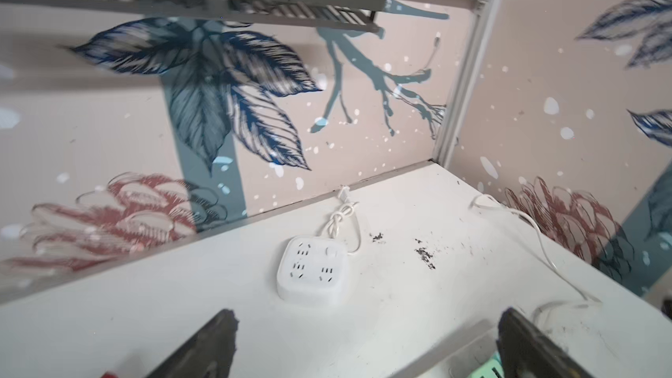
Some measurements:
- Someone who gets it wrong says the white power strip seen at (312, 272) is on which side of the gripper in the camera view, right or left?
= right
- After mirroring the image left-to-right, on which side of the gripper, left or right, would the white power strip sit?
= right
